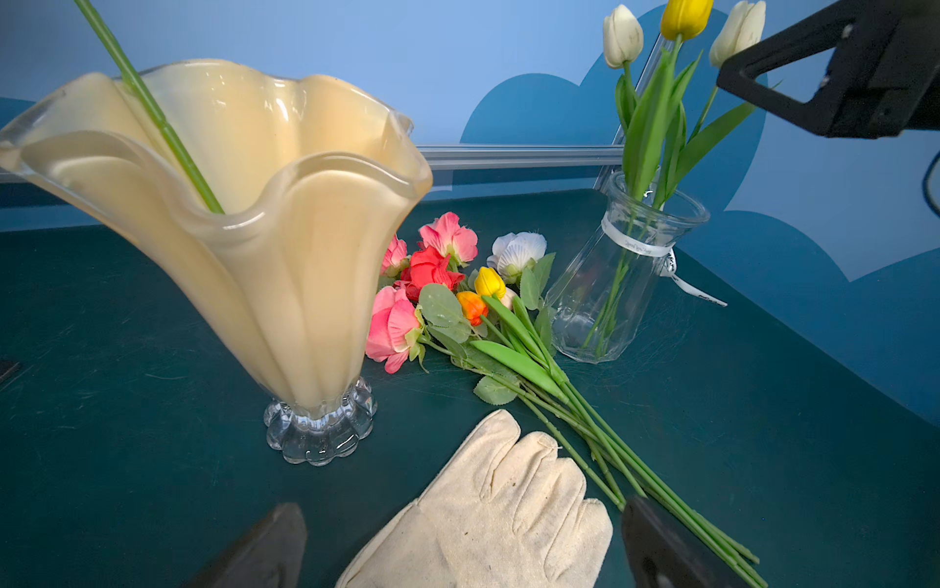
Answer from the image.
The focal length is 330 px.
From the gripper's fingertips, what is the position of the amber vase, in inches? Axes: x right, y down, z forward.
[-2.7, -3.0, 0.3]
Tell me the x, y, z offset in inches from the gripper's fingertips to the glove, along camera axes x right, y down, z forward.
[1.0, 3.8, 6.2]
